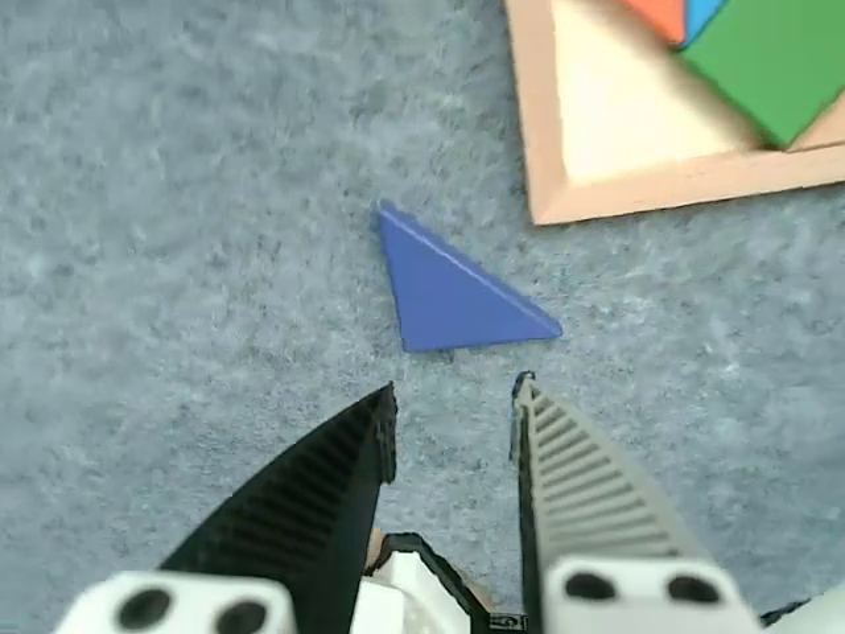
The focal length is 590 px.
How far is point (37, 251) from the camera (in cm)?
18.0
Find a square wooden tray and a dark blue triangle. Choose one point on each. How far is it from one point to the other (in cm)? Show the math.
Square wooden tray: at (634, 192), depth ≈ 15.3 cm
Dark blue triangle: at (449, 291), depth ≈ 16.9 cm
Difference in the image plane ≈ 5.3 cm
Depth difference = 16.9 - 15.3 = 1.6 cm
Distance = sqrt(difference in the image plane^2 + depth difference^2) = sqrt(5.3^2 + 1.6^2) = 5.5 cm
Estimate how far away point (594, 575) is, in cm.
7.5
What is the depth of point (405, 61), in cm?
15.0
